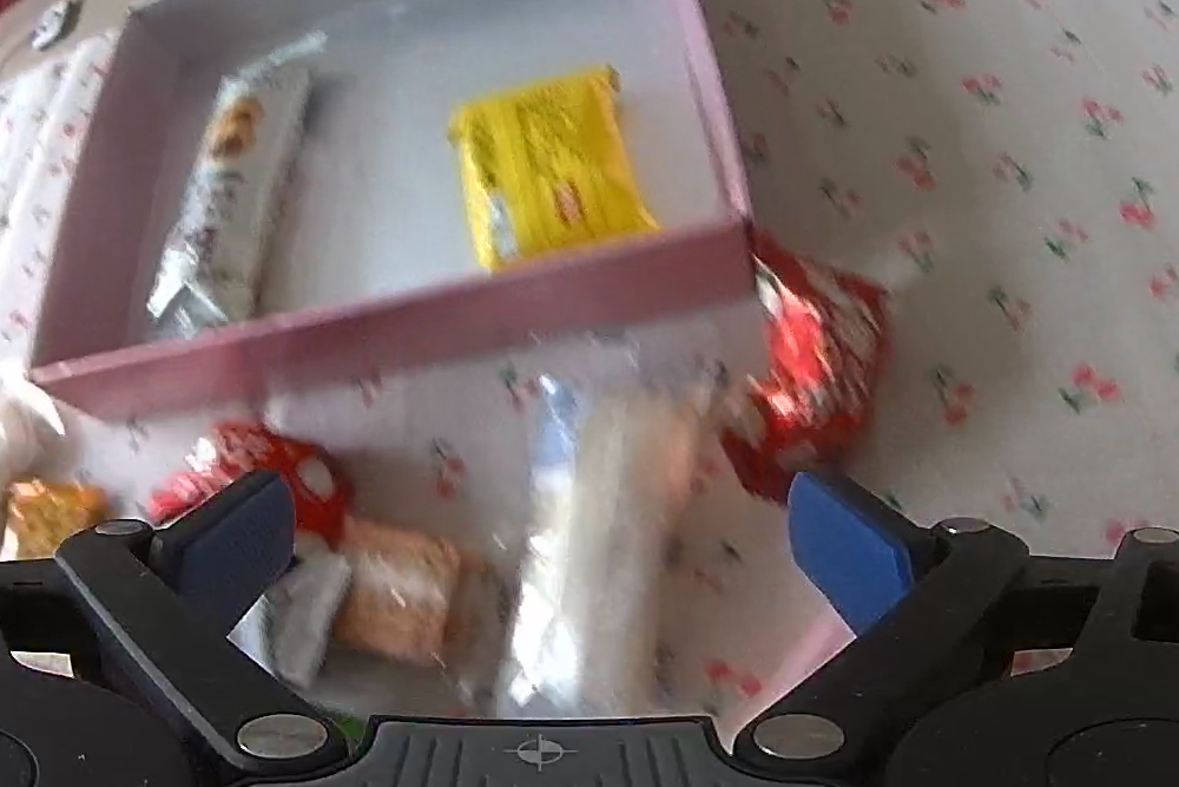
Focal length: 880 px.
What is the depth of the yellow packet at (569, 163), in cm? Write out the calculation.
Actual size: about 5.7 cm
Edges: (462, 192), (627, 148)
Apparent size = sqrt((627 - 462)^2 + (192 - 148)^2) = 171 px
Depth = focal length * actual size / apparent size = 880 * 5.7 / 171 = 29.3 cm
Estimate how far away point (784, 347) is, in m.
0.226
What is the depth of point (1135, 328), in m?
0.218
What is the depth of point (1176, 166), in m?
0.236
